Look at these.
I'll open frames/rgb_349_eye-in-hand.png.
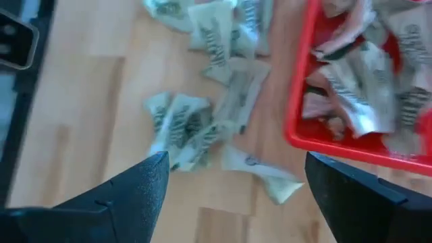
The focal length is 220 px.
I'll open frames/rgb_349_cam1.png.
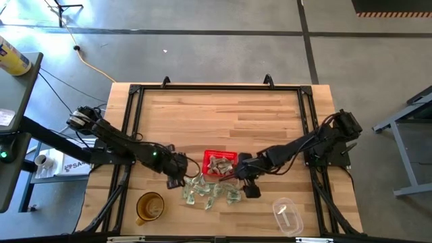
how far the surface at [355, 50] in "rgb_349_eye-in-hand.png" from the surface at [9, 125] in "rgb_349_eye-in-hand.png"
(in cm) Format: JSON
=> {"value_cm": 31.9}
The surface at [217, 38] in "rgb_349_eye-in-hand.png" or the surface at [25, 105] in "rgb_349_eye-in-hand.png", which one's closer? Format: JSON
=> {"value": "surface at [217, 38] in \"rgb_349_eye-in-hand.png\""}
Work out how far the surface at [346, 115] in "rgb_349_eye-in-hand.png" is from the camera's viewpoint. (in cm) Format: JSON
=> {"value_cm": 14.7}
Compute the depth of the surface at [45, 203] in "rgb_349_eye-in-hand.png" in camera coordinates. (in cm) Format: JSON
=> {"value_cm": 19.7}
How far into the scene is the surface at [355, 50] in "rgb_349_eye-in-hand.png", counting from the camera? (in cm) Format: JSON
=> {"value_cm": 15.9}
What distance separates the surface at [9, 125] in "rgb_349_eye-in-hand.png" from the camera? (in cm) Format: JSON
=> {"value_cm": 21.6}
